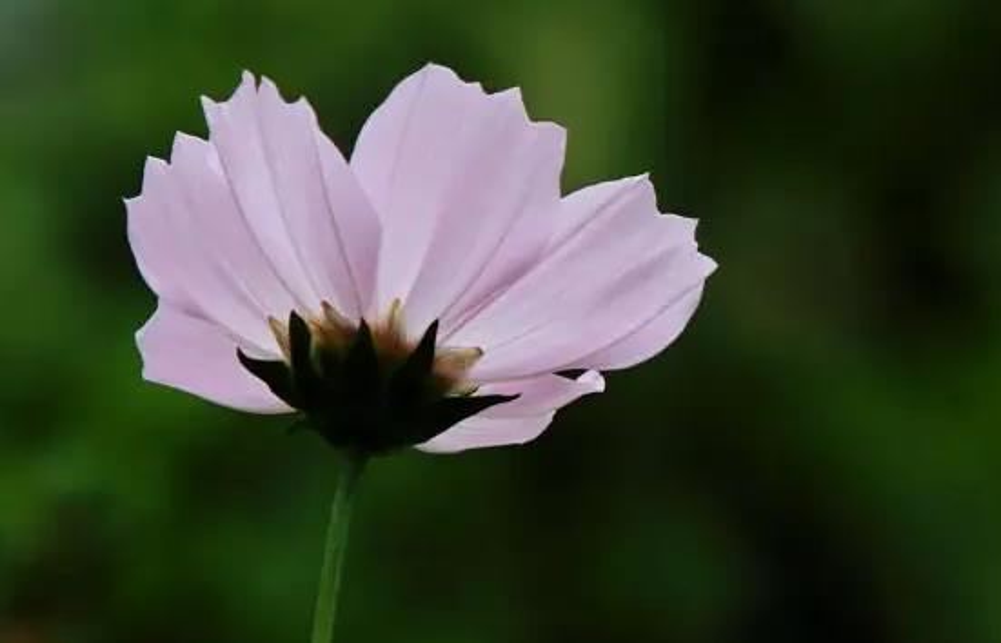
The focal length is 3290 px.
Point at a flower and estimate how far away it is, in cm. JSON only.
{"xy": [400, 267], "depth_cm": 37.7}
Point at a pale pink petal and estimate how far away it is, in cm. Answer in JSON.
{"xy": [456, 191], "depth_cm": 36.7}
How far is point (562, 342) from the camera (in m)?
0.359
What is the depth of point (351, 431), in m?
0.374
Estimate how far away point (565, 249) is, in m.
0.369
